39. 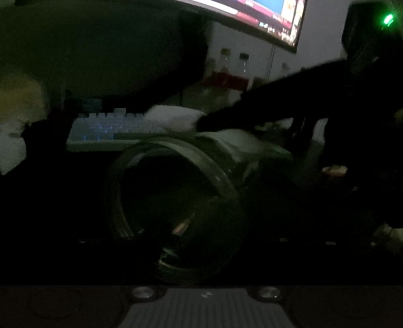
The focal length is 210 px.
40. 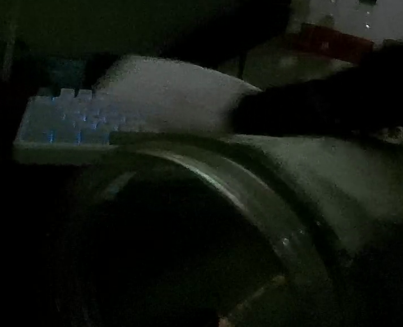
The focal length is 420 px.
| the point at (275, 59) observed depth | 0.51m. |
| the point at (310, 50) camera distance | 0.50m. |
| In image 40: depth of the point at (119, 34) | 0.49m. |
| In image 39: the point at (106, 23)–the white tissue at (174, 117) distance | 0.46m. |
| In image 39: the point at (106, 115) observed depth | 0.40m. |
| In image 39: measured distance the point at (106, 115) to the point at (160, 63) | 0.22m. |
